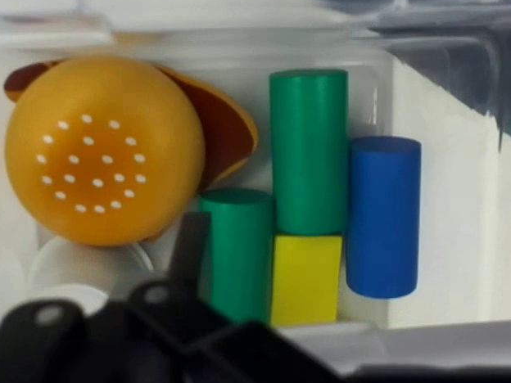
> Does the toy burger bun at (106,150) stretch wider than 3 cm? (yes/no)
yes
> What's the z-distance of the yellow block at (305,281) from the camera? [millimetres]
Roughly 241 mm.
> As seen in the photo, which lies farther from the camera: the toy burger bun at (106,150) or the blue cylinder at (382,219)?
The blue cylinder is the farther one.
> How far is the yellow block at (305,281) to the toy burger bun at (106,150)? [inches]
It comes to 3.8 in.
